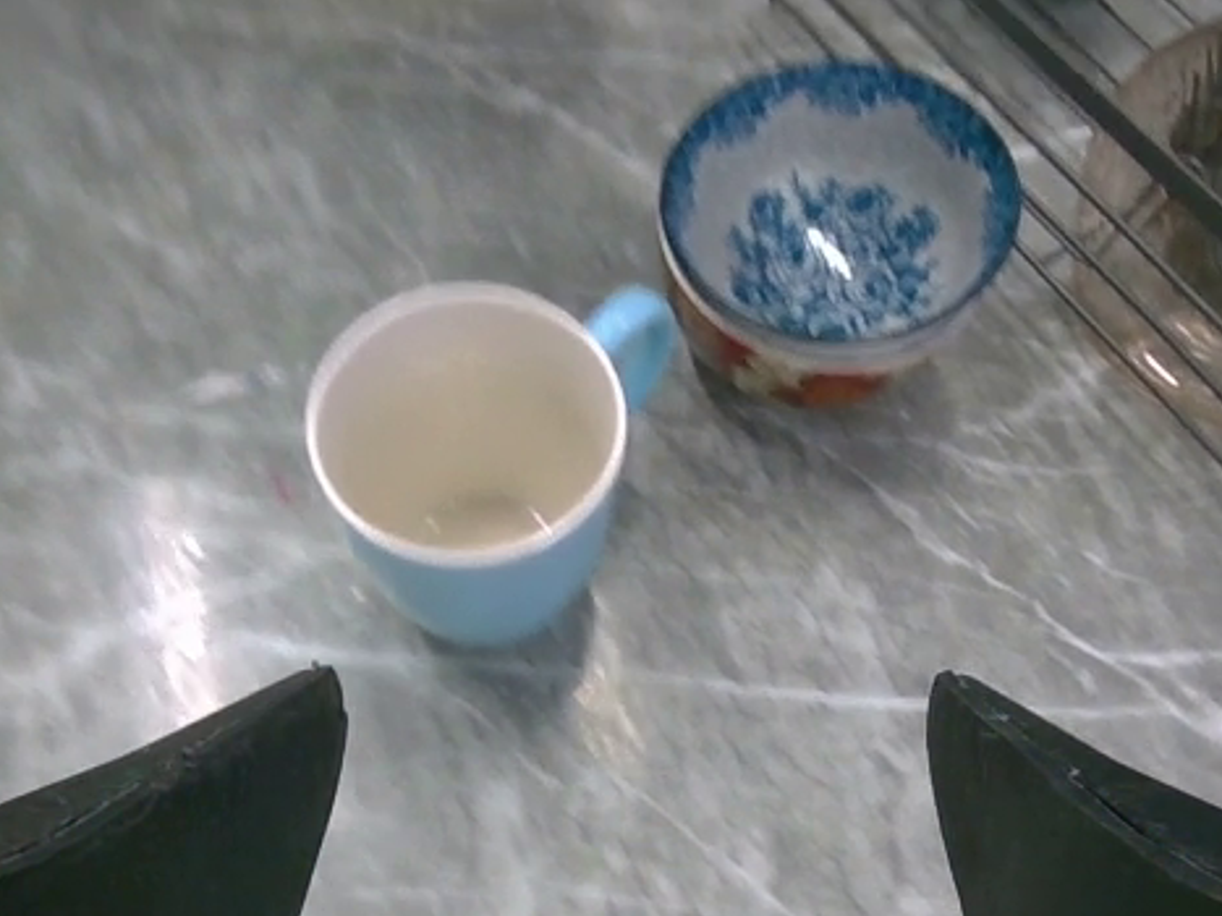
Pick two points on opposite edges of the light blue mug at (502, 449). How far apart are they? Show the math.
Real size ≈ 8.3 cm
Edge pixels: (315, 382), (613, 489)
Apparent size = √((613 - 315)² + (489 - 382)²) = 317 px
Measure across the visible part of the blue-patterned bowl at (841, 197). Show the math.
Real size ≈ 11.8 cm
Edge pixels: (660, 208), (1019, 208)
Apparent size = 1019 - 660 = 359 px
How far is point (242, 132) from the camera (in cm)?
42.3
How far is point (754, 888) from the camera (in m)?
0.333
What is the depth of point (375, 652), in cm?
34.8
